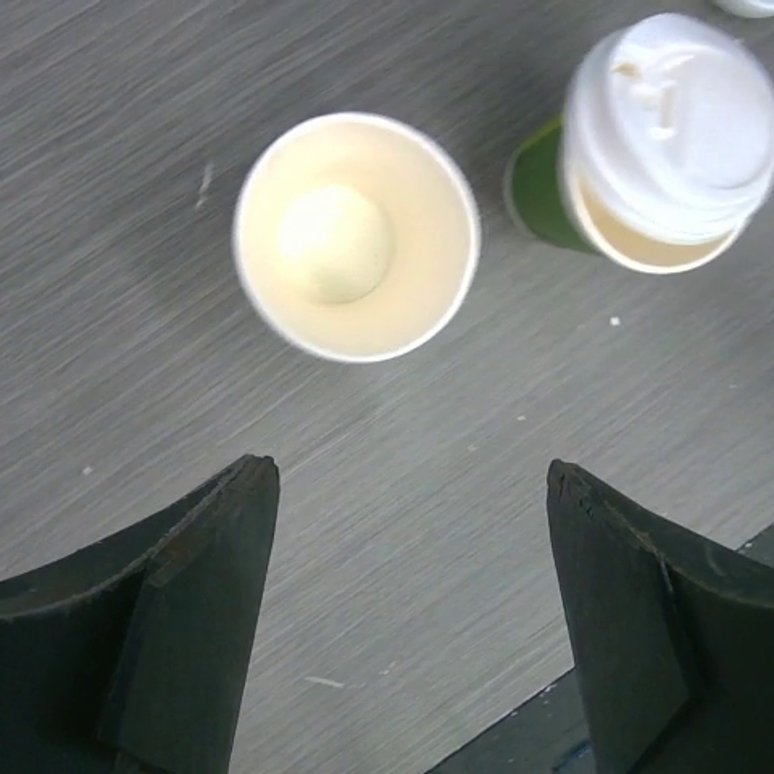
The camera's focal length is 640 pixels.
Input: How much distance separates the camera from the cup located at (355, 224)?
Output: about 0.328 metres
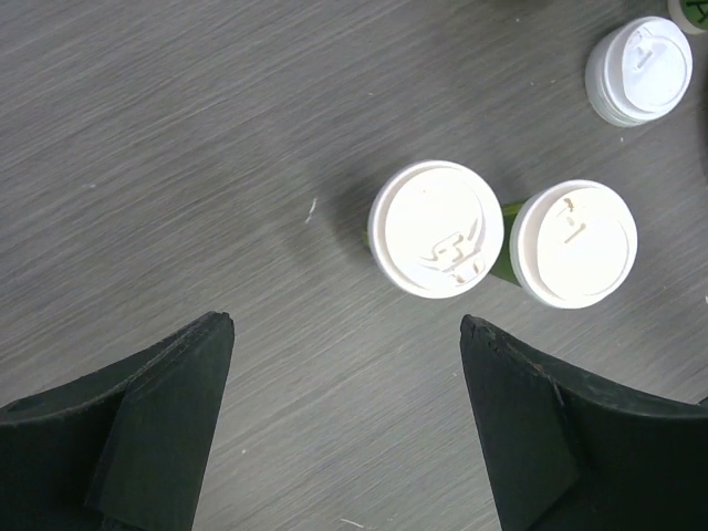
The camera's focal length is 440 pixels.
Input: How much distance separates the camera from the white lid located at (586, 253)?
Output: about 0.292 metres
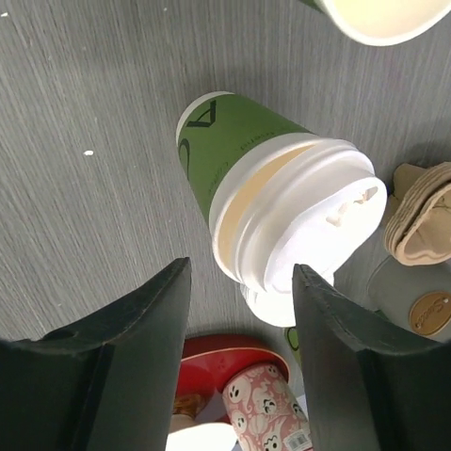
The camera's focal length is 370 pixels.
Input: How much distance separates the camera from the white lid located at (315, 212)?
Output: about 0.156 metres
